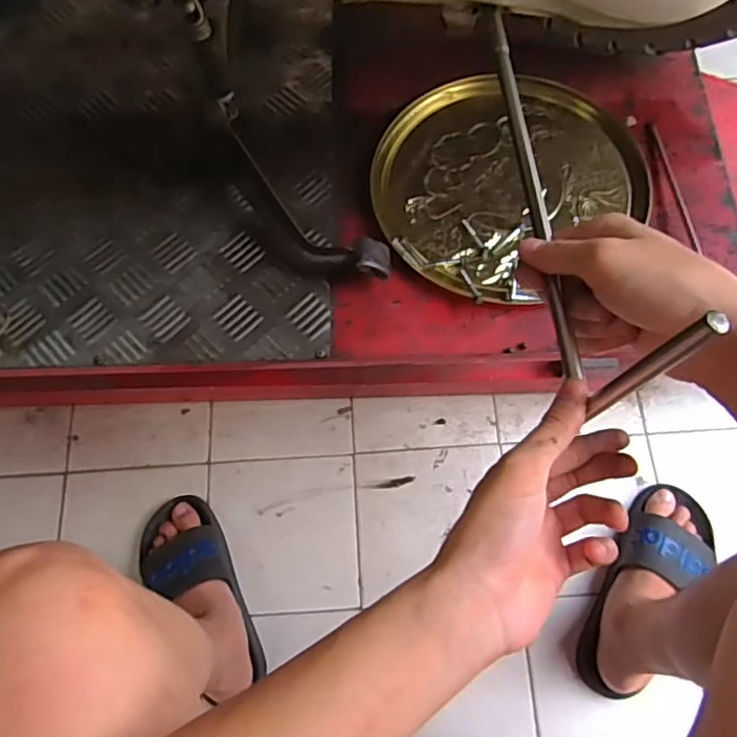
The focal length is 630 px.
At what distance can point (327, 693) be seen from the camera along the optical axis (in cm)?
27.8

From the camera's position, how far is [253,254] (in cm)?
60.5

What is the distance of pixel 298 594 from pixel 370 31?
67.4 centimetres

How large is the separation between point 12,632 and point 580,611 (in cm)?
66.9

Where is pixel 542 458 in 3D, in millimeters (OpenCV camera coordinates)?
(84, 43, 305)

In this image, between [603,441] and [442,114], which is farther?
[442,114]

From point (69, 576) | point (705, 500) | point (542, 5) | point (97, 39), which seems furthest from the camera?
point (705, 500)

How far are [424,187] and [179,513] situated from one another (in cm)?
50.8

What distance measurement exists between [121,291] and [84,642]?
1.193ft

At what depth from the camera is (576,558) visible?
0.355 meters

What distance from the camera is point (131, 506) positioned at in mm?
845

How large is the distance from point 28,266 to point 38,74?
0.787 ft

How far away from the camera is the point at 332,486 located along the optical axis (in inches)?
33.25

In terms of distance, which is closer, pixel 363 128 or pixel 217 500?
pixel 363 128

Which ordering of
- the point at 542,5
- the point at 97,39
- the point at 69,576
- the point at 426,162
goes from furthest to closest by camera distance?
1. the point at 97,39
2. the point at 426,162
3. the point at 542,5
4. the point at 69,576

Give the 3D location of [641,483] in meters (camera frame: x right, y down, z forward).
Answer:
(0.361, 0.152, 0.836)

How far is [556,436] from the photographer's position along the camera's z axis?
0.310 m

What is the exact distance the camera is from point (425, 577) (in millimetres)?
299

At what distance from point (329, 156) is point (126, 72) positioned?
0.257 m

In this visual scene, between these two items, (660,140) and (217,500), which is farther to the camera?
(217,500)

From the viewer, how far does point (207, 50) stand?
48.1cm

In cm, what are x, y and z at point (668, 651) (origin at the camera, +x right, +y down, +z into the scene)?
(26.0, 24.6, 54.7)

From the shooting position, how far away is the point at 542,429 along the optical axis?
31.5cm
